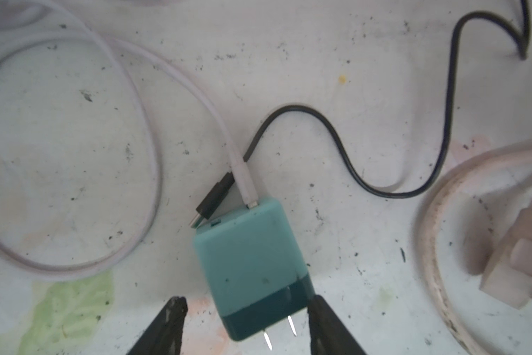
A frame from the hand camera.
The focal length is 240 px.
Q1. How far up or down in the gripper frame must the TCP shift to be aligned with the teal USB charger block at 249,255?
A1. 0.7 in up

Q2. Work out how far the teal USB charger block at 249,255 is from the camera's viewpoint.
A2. 3.7 in

